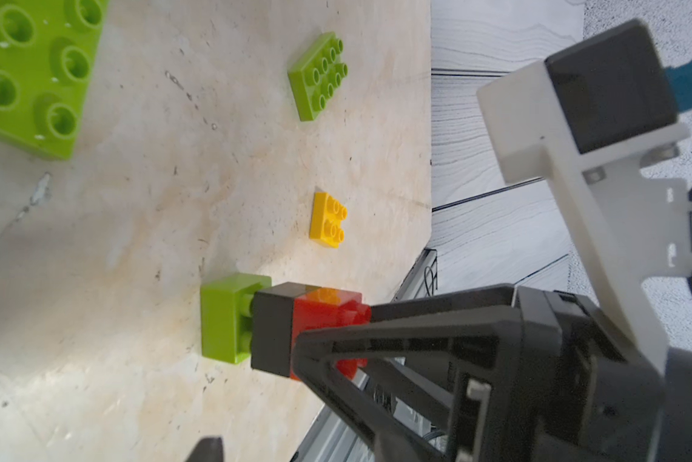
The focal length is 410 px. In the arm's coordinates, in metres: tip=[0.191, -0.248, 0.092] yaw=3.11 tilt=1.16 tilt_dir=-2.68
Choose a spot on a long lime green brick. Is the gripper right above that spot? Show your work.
Long lime green brick: pixel (12, 81)
Going straight down, the gripper lands at: (75, 386)
Gap right in the picture ~ -0.026 m
Gap up in the picture ~ 0.082 m
Picture right, in the arm's axes = (cos(yaw), sin(yaw)) = (cos(3.11), sin(3.11)) = (-1.000, 0.032)
Picture up, in the arm's axes = (-sin(yaw), cos(yaw)) = (-0.032, -1.000)
Move = gap right * picture right + gap up * picture up = -0.026 * (-1.000, 0.032) + 0.082 * (-0.032, -1.000) = (0.023, -0.083) m
Goal = tip + move = (0.191, -0.248) + (0.023, -0.083) = (0.214, -0.331) m
Length of the move = sqrt(0.023**2 + (-0.083)**2) = 0.086 m
Lined up (within 0.02 m)? 0.086 >= 0.02, so no
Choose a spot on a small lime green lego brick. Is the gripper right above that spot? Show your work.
Small lime green lego brick: pixel (319, 71)
Going straight down, the gripper lands at: (75, 386)
Gap right in the picture ~ 0.156 m
Gap up in the picture ~ 0.134 m
Picture right, in the arm's axes = (cos(yaw), sin(yaw)) = (cos(3.11), sin(3.11)) = (-1.000, 0.032)
Picture up, in the arm's axes = (-sin(yaw), cos(yaw)) = (-0.032, -1.000)
Move = gap right * picture right + gap up * picture up = 0.156 * (-1.000, 0.032) + 0.134 * (-0.032, -1.000) = (-0.160, -0.129) m
Goal = tip + move = (0.191, -0.248) + (-0.160, -0.129) = (0.031, -0.377) m
Length of the move = sqrt((-0.160)**2 + (-0.129)**2) = 0.206 m
Lined up (within 0.02 m)? 0.206 >= 0.02, so no
